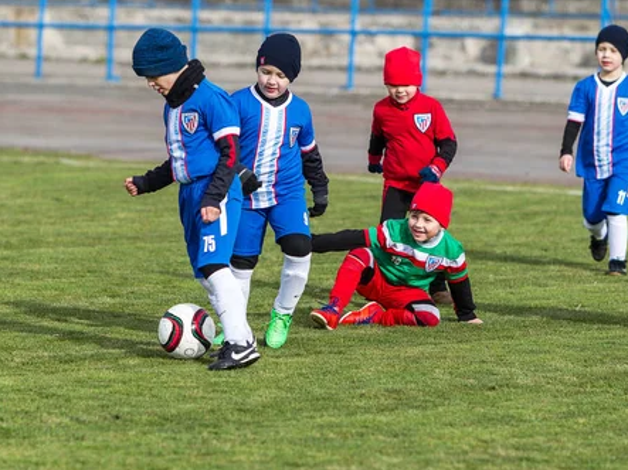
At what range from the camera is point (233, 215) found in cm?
1405

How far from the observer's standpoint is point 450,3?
60.1m

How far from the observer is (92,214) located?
25655 millimetres

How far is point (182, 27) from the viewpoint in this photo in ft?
173

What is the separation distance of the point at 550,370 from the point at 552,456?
304cm

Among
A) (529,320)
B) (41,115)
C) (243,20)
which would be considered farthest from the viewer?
(243,20)

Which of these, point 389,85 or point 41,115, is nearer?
point 389,85

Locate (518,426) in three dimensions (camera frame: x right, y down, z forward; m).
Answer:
(0.80, 0.75, 11.84)

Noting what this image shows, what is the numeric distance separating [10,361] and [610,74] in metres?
8.12

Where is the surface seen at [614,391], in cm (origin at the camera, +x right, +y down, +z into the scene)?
(130, 68, 1313)

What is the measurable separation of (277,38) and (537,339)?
6.93 ft

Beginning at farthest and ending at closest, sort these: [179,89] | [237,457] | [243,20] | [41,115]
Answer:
[243,20] → [41,115] → [179,89] → [237,457]

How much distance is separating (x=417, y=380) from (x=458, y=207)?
13872mm

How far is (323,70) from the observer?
191 ft

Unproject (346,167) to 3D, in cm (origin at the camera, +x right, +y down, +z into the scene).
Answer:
(37, -76, 3416)

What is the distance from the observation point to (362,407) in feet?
40.7

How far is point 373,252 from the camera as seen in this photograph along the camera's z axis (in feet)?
57.1

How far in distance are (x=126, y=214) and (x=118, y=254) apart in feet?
13.6

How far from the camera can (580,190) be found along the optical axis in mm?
29946

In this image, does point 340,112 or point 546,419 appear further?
point 340,112

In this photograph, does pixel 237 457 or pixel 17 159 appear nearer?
pixel 237 457

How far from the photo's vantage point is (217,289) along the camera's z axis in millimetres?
13956

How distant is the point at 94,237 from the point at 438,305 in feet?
16.9
